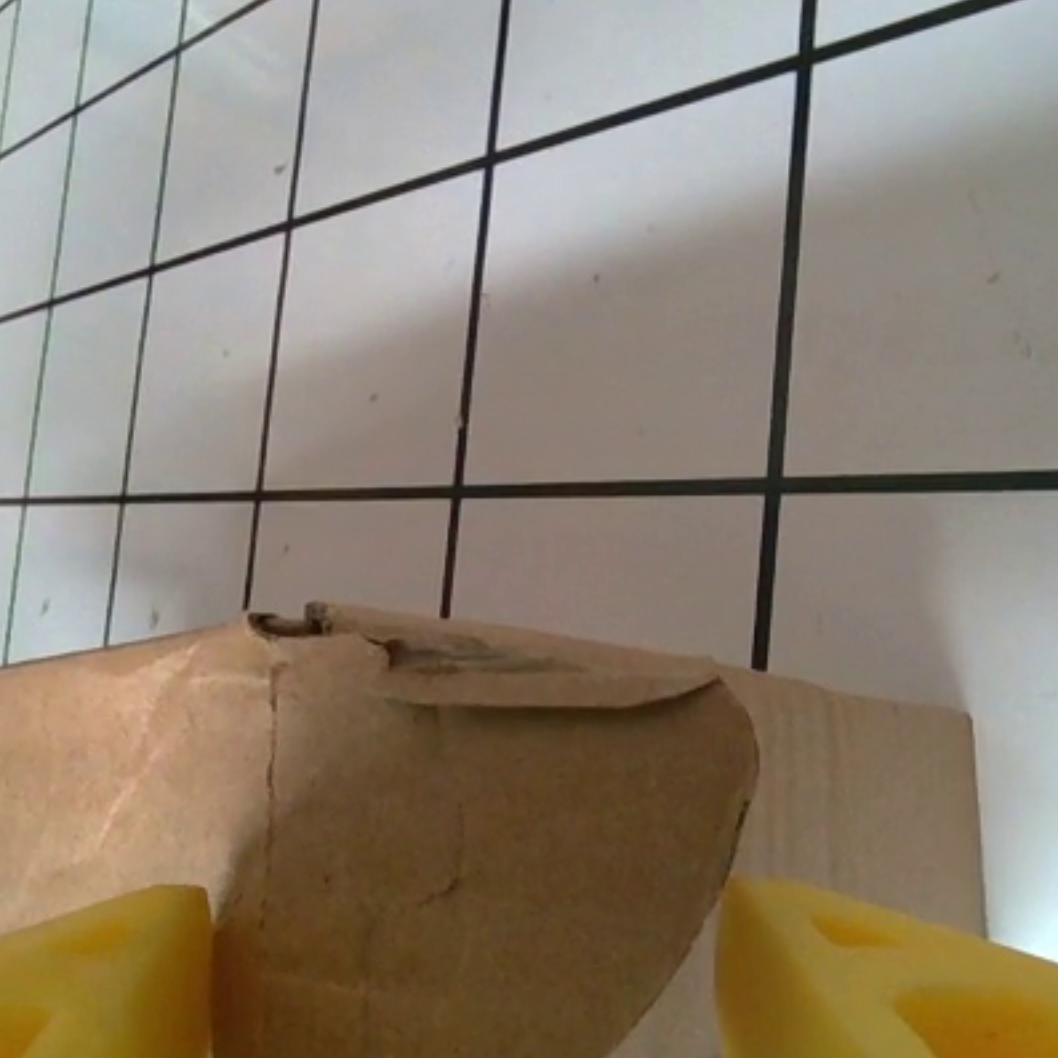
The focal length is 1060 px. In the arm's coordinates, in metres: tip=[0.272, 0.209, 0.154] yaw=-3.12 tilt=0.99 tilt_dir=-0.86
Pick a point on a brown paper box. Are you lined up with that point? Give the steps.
Brown paper box: at (457, 832)
Going straight down, the gripper lands at: (470, 940)
Offset right in the image: about 0.011 m
Offset up in the image: about 0.010 m
Image right, in the arm's axes = (cos(yaw), sin(yaw)) = (cos(-3.12), sin(-3.12)) = (-1.000, -0.022)
Image up, in the arm's axes = (-sin(yaw), cos(yaw)) = (0.022, -1.000)
Move = offset right * image right + offset up * image up = 0.011 * (-1.000, -0.022) + 0.010 * (0.022, -1.000) = (-0.011, -0.010) m
Target = tip + move = (0.272, 0.209) + (-0.011, -0.010) = (0.261, 0.199) m
Length of the move = sqrt((-0.011)^2 + (-0.010)^2) = 0.015 m
Lined up (within 0.02 m)? 0.015 < 0.02, so yes
